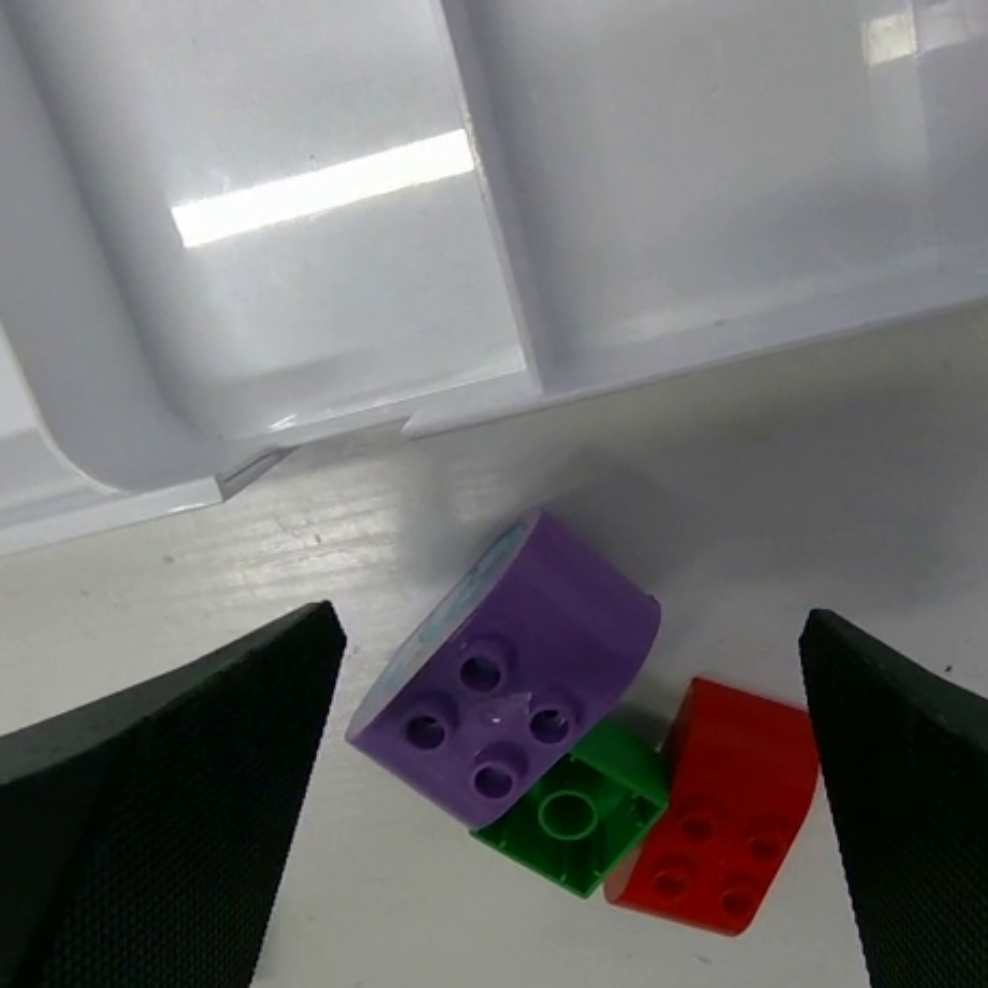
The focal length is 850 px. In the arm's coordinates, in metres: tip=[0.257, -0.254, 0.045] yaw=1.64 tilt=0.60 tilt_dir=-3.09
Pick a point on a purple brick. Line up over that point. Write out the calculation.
Purple brick: pixel (524, 657)
Spot straight below the gripper: (566, 617)
Gap right in the image ≈ -0.007 m
Gap up in the image ≈ -0.006 m
Image right, in the arm's axes = (cos(yaw), sin(yaw)) = (cos(1.64), sin(1.64)) = (-0.069, 0.998)
Image up, in the arm's axes = (-sin(yaw), cos(yaw)) = (-0.998, -0.069)
Move = gap right × image right + gap up × image up = -0.007 × (-0.069, 0.998) + (-0.006) × (-0.998, -0.069) = (0.006, -0.007) m
Target = tip + move = (0.257, -0.254) + (0.006, -0.007) = (0.263, -0.261) m
Distance to move = √(0.006² + (-0.007)²) = 0.009 m
Already lined up (within 0.02 m)? 0.009 < 0.02, so yes
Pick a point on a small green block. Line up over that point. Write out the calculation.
Small green block: pixel (595, 806)
Spot straight below the gripper: (566, 617)
Gap right in the image ≈ 0.006 m
Gap up in the image ≈ -0.050 m
Image right, in the arm's axes = (cos(yaw), sin(yaw)) = (cos(1.64), sin(1.64)) = (-0.069, 0.998)
Image up, in the arm's axes = (-sin(yaw), cos(yaw)) = (-0.998, -0.069)
Move = gap right × image right + gap up × image up = 0.006 × (-0.069, 0.998) + (-0.050) × (-0.998, -0.069) = (0.049, 0.009) m
Target = tip + move = (0.257, -0.254) + (0.049, 0.009) = (0.306, -0.245) m
Distance to move = √(0.049² + 0.009²) = 0.050 m
Already lined up (within 0.02 m)? 0.050 ≥ 0.02, so no
